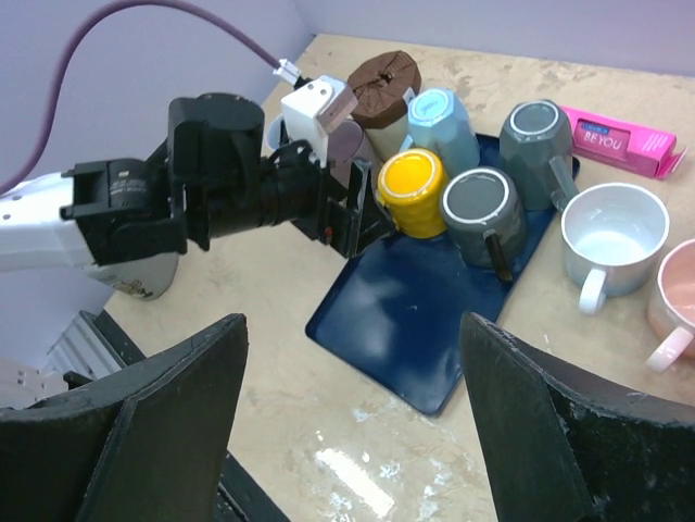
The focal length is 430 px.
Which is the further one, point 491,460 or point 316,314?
point 316,314

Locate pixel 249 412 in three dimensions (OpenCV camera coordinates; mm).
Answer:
(-141, 192, 564)

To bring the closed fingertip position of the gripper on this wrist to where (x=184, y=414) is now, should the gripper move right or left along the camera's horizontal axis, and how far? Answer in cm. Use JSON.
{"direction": "left", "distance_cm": 3.7}

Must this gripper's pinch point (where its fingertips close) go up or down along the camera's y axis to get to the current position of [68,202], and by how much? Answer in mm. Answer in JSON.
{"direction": "up", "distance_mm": 66}

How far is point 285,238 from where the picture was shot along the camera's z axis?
675 mm

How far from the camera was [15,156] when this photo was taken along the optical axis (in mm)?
633

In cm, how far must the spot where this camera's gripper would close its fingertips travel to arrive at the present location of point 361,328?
40.4

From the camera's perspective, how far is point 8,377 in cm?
43.8

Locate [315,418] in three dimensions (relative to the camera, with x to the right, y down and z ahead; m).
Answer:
(-0.050, 0.184, 0.522)

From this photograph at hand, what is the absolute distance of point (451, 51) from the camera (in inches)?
27.85

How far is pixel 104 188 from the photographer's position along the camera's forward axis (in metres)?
0.322

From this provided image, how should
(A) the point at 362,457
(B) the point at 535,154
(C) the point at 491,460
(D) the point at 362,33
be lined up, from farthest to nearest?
(D) the point at 362,33 → (A) the point at 362,457 → (B) the point at 535,154 → (C) the point at 491,460

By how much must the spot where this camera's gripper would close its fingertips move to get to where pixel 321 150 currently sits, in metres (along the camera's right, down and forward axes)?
(-0.030, -0.124, 0.240)

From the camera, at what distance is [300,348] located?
57.5 centimetres

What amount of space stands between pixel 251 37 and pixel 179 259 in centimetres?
45.3

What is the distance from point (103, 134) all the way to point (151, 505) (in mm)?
781

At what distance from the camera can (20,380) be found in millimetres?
450

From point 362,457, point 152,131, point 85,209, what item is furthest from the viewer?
point 152,131

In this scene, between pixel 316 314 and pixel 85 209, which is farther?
pixel 316 314

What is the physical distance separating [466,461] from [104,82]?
0.757 m

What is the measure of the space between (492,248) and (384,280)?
0.161 metres

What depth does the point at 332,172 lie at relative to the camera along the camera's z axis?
451mm

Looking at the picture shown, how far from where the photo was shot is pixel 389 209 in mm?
538

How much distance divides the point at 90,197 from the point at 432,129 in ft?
1.198

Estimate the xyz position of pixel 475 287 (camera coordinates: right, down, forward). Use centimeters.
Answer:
(14.2, 2.4, 51.1)

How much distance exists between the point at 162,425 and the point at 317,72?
862mm
